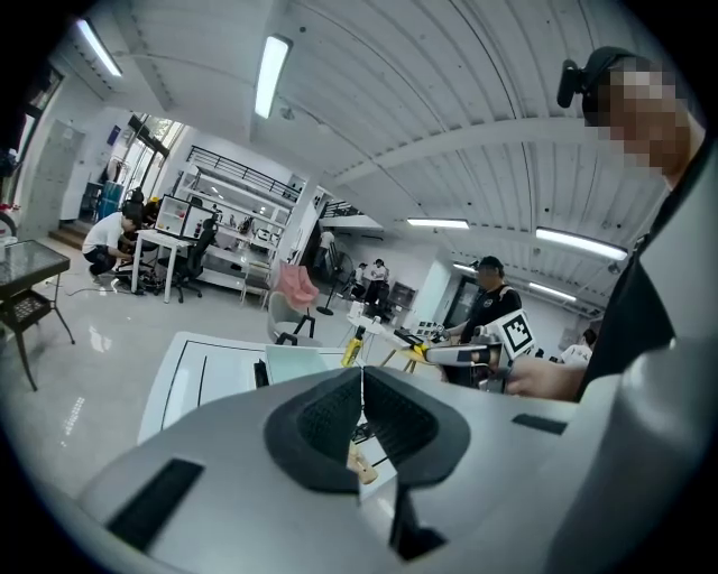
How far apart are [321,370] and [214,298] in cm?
258.0

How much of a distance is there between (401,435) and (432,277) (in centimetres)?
498.2

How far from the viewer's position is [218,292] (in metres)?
2.264

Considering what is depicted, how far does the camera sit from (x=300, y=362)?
45.0 cm

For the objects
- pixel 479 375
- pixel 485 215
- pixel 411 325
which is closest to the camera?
pixel 479 375

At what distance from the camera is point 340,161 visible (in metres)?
2.639

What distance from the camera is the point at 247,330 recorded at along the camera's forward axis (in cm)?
181.0

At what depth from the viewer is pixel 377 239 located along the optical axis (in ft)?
17.832

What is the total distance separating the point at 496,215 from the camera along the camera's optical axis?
218.1 centimetres

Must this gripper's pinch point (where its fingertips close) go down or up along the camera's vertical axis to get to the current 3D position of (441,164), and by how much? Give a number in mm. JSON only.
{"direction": "up", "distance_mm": 1642}

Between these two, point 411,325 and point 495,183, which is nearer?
point 495,183

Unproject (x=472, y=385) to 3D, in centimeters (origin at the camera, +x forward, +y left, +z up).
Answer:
(25.5, -21.0, -18.5)

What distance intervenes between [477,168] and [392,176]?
1360mm

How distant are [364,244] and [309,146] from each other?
11.806 feet

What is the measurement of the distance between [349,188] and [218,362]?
3.980 m

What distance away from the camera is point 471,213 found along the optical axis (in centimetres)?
251.3

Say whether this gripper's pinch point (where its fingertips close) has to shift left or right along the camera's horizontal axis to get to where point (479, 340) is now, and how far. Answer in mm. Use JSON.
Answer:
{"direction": "right", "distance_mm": 213}

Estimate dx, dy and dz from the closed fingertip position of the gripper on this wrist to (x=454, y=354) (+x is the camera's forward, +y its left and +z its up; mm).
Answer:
(124, -140, -54)

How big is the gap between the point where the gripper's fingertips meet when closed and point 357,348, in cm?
61.1

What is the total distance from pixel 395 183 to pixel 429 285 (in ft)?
9.865

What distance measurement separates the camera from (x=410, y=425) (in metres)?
0.068

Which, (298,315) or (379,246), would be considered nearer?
(298,315)

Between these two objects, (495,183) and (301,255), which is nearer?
(495,183)

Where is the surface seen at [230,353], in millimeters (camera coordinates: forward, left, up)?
(470, 442, -230)

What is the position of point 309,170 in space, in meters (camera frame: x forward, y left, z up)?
(2.949, 1.036, 2.338)

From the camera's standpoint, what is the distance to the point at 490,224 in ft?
8.200

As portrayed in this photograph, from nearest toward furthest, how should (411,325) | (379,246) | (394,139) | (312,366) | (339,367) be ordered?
1. (312,366)
2. (339,367)
3. (394,139)
4. (411,325)
5. (379,246)
